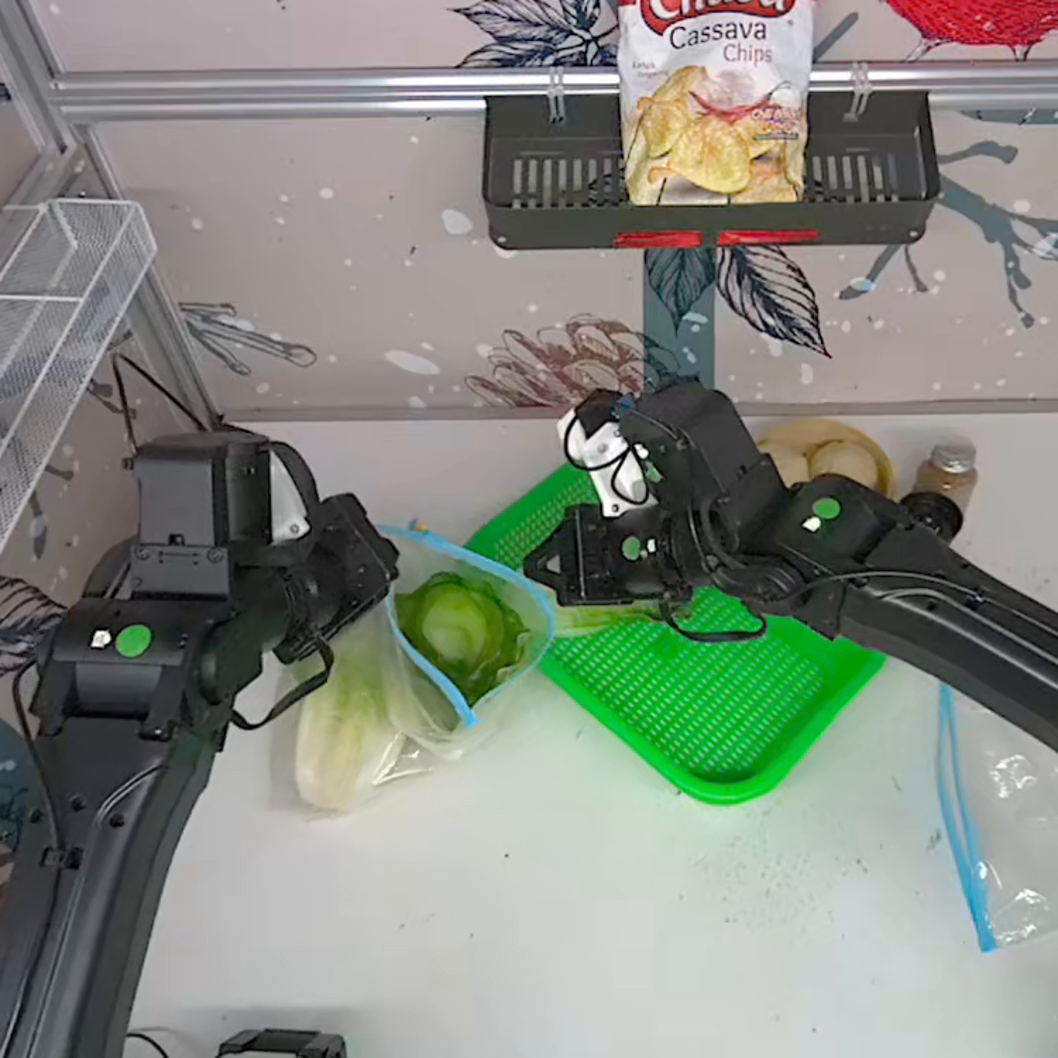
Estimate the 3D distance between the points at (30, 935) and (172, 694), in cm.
10.5
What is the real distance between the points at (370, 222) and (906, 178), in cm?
55.8
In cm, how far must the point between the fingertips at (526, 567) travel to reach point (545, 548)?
3.2
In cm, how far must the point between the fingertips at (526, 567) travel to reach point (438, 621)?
10.9
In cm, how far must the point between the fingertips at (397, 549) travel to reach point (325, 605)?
12.5
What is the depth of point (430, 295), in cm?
116.9
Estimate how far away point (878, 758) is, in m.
0.93
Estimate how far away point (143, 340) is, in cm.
115.2
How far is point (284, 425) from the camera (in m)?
1.26
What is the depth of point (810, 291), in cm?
118.4
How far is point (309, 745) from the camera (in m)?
0.88
